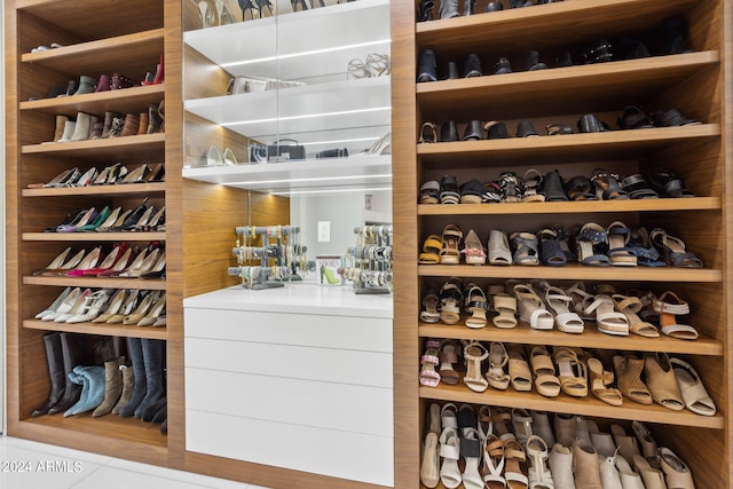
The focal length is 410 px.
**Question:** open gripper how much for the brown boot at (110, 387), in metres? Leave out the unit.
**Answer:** 0.072

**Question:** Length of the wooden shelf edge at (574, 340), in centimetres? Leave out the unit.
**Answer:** 82.7

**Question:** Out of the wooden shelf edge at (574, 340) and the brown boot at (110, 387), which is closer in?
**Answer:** wooden shelf edge

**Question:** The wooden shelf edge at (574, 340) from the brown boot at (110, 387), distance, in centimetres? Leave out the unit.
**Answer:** 172.5

